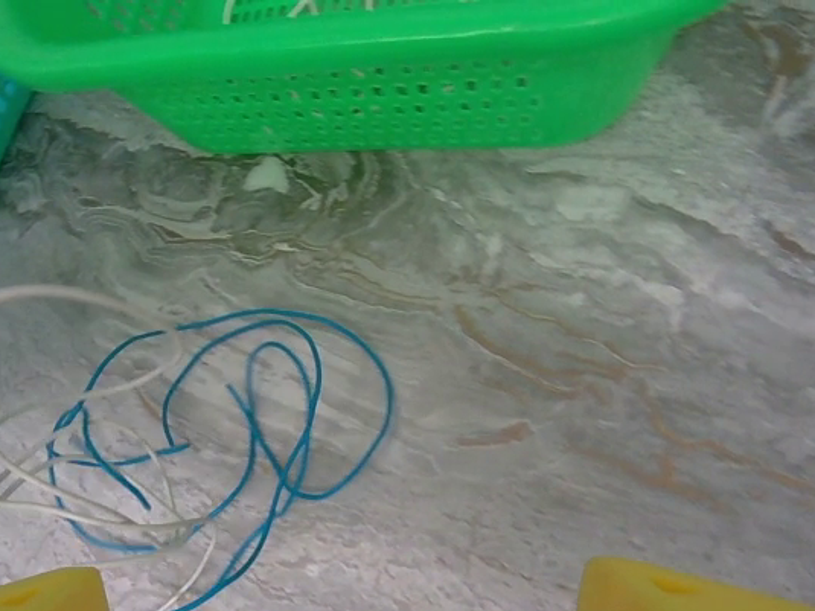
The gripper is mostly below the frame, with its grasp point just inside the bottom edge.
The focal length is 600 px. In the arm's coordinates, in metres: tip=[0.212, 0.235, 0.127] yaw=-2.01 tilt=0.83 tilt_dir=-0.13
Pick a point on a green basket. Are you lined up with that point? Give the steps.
Green basket: pixel (349, 92)
Going straight down, the gripper lands at: (451, 580)
Gap right in the picture ≈ -0.010 m
Gap up in the picture ≈ 0.147 m
Picture right, in the arm's axes = (cos(yaw), sin(yaw)) = (cos(-2.01), sin(-2.01)) = (-0.425, -0.905)
Picture up, in the arm's axes = (-sin(yaw), cos(yaw)) = (0.905, -0.425)
Move = gap right · picture right + gap up · picture up = -0.010 · (-0.425, -0.905) + 0.147 · (0.905, -0.425) = (0.137, -0.053) m
Target = tip + move = (0.212, 0.235) + (0.137, -0.053) = (0.349, 0.182) m
Distance to move = √(0.137² + (-0.053)²) = 0.147 m
Lined up (within 0.02 m)? 0.147 ≥ 0.02, so no
